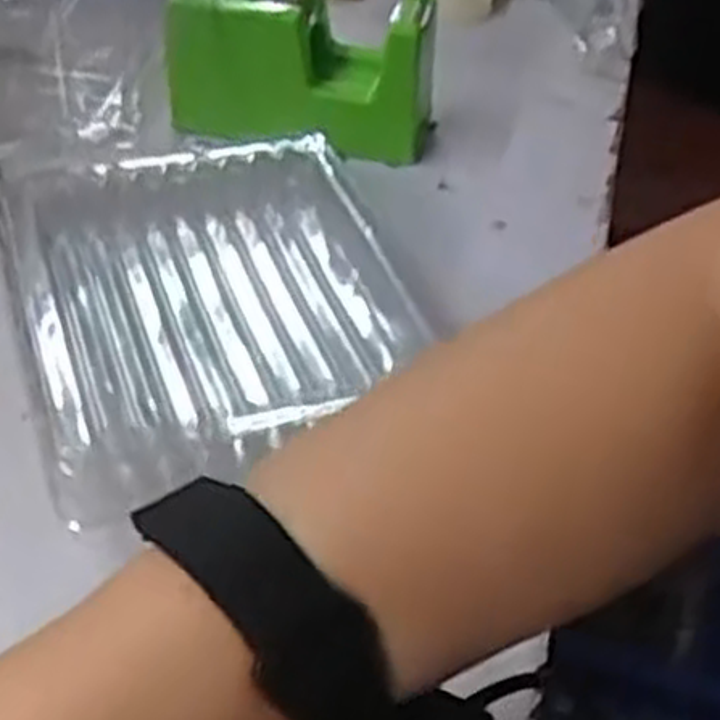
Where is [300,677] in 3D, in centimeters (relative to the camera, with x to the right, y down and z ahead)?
(-1.3, 7.0, 26.9)

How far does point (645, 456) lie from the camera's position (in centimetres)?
29.4

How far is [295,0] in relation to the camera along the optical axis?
593mm

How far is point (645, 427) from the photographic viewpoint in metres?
0.292

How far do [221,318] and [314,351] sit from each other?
0.140 ft

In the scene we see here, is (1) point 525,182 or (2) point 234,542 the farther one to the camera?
(1) point 525,182

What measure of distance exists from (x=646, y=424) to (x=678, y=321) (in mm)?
27

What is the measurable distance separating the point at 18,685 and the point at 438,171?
40.7 cm

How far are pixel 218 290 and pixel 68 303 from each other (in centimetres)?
6.0

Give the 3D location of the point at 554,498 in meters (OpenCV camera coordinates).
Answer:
(0.045, 0.032, 0.289)

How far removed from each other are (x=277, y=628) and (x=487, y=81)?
48.4cm

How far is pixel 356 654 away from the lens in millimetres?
275

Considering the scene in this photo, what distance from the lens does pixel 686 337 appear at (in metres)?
0.297

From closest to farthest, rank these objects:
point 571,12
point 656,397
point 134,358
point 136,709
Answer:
point 136,709 < point 656,397 < point 134,358 < point 571,12

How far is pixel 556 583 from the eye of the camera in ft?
0.974

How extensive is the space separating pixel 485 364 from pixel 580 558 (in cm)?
5.1

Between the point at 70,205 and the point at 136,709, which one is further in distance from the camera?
the point at 70,205

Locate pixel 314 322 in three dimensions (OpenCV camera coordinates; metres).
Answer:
(-0.018, -0.014, 0.482)

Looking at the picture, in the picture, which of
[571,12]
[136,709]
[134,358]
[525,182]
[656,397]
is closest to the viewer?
[136,709]

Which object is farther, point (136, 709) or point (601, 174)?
point (601, 174)

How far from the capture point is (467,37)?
730 mm

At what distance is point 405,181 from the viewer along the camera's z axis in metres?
0.612

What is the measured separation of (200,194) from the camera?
537mm
